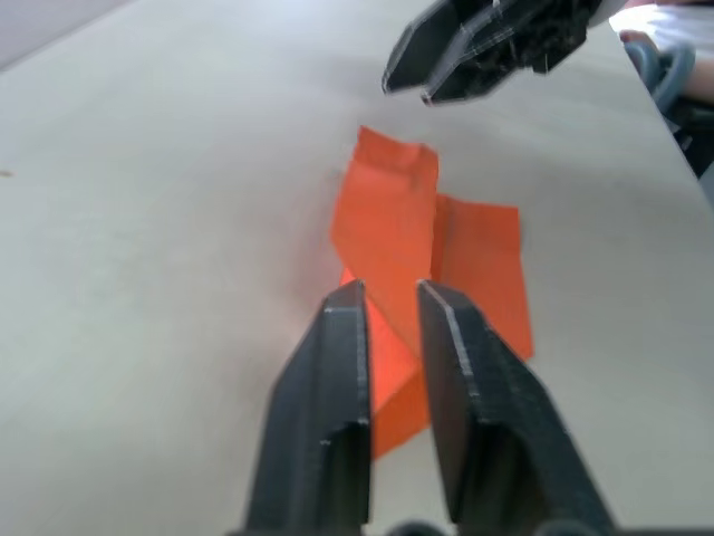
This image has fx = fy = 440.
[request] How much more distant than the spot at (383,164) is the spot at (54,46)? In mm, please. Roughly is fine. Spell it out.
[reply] One hundred one millimetres.
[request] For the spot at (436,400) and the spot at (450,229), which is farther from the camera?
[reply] The spot at (450,229).
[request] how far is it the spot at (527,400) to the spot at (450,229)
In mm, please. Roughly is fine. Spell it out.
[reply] One hundred forty-five millimetres.
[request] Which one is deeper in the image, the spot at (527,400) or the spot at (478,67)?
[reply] The spot at (478,67).
